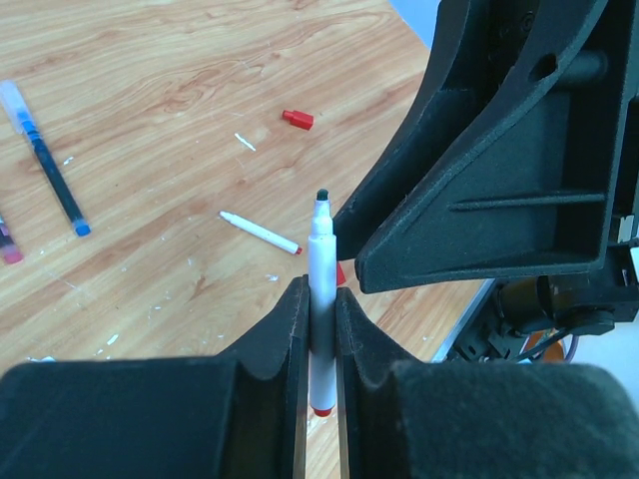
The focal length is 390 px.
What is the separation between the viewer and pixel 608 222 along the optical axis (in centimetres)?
12.0

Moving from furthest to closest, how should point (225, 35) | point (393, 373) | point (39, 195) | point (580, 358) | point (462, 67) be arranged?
point (580, 358) > point (225, 35) > point (39, 195) > point (462, 67) > point (393, 373)

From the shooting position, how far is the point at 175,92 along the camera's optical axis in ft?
1.254

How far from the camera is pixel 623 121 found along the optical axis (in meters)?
0.112

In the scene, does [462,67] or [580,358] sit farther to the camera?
[580,358]

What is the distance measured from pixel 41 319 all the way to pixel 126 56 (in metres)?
0.256

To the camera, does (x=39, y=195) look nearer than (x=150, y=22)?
Yes

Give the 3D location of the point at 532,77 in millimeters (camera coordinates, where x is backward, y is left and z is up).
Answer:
(-113, -61, 49)

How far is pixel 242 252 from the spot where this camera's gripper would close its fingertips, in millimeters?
217

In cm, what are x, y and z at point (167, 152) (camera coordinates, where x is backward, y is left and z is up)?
(-35.6, 14.5, 8.3)

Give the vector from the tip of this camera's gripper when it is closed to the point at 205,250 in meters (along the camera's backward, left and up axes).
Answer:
(-0.190, 0.104, 0.012)

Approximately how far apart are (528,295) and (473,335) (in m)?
0.072

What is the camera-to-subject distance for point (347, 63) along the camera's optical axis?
509 millimetres

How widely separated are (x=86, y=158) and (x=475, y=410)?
37.0cm

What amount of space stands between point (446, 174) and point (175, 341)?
262 mm

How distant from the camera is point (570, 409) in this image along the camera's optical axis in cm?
3.1

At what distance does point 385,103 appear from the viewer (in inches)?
20.26

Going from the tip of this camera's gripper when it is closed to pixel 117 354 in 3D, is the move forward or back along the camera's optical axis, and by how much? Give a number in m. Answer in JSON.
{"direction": "forward", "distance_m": 0.134}

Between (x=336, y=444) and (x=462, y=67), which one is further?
(x=336, y=444)

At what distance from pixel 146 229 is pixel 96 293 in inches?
2.52

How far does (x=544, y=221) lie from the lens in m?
0.131

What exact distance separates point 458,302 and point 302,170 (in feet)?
0.760

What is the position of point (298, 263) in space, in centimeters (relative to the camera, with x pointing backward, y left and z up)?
(-37.4, 2.6, -2.0)

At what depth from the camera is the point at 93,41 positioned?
14.28 inches

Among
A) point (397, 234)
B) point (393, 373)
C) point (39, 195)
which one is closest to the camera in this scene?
point (393, 373)

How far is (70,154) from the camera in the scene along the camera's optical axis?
318 mm

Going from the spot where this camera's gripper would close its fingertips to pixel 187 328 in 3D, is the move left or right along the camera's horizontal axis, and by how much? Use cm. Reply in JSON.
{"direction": "left", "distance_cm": 11.0}
